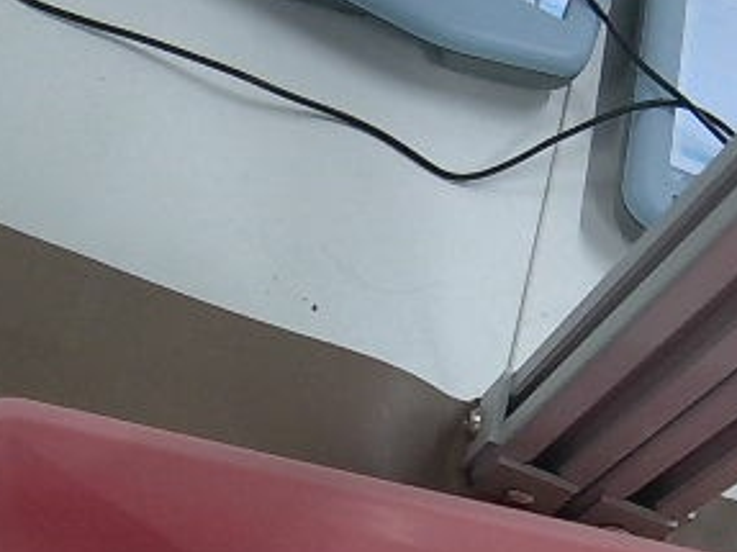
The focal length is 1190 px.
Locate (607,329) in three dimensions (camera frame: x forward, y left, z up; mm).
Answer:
(292, -59, -13)

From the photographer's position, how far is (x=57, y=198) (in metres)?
0.499

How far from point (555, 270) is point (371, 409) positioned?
0.221 m

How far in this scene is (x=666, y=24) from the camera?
0.630 metres

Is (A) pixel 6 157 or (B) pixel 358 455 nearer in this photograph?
(B) pixel 358 455

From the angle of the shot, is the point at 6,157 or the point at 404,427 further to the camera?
the point at 6,157

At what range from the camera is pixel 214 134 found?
0.543 meters

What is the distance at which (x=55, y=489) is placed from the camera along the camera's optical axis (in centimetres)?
24.6

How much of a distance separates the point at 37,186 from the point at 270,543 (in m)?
0.280

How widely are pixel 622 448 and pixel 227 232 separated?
0.242 m

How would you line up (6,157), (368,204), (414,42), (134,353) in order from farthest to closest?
(414,42)
(368,204)
(6,157)
(134,353)

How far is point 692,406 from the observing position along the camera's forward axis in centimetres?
30.3

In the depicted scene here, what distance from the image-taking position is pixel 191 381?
35.3cm

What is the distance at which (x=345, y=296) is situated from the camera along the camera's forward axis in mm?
519

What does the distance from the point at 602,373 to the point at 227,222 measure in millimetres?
255

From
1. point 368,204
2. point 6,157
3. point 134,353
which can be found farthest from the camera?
point 368,204

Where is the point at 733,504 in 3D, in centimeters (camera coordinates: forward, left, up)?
(38.5, -12.0, -7.5)

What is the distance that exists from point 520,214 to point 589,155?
0.060m

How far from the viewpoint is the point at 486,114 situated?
0.600 m

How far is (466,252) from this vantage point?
0.552 meters

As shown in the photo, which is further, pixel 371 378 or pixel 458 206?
pixel 458 206

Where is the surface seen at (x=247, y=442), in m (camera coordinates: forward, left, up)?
(0.347, 0.035, -0.049)

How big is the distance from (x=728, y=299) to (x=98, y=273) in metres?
0.187
